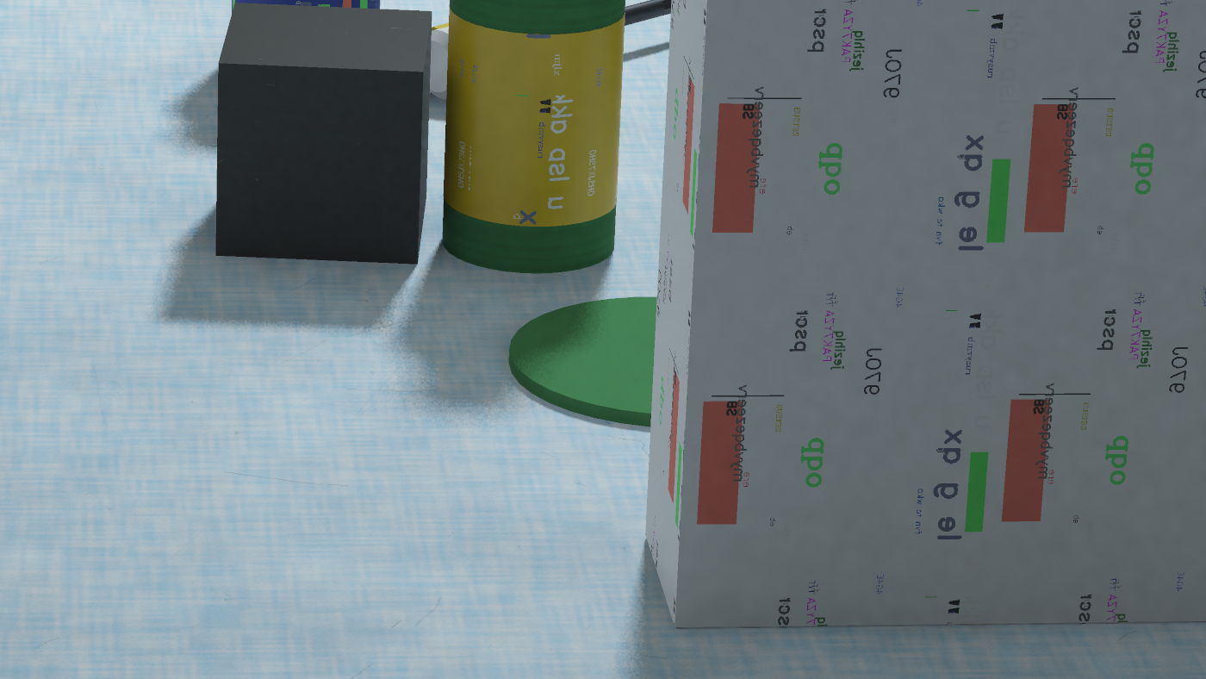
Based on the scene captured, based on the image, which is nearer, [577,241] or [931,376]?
[931,376]

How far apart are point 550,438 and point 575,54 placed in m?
0.149

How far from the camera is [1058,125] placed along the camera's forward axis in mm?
1174

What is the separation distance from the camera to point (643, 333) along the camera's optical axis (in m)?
1.393

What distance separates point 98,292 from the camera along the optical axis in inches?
55.81

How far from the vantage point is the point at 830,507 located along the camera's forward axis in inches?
47.42

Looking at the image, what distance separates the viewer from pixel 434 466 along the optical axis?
130.5 centimetres

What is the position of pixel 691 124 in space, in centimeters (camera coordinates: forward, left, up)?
(117.9, -2.2, 5.3)

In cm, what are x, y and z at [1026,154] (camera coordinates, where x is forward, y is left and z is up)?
(117.6, -10.3, 4.5)

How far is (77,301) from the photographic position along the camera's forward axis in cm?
141.0

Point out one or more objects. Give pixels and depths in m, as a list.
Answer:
- cube (323, 133): 1.436 m

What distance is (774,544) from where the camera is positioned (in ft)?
3.957

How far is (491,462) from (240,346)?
4.25 inches

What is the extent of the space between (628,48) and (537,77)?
0.776 ft

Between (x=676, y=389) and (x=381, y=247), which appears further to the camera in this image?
(x=381, y=247)

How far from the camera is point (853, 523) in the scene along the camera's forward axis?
1.207m

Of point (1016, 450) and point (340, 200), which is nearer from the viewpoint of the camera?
point (1016, 450)
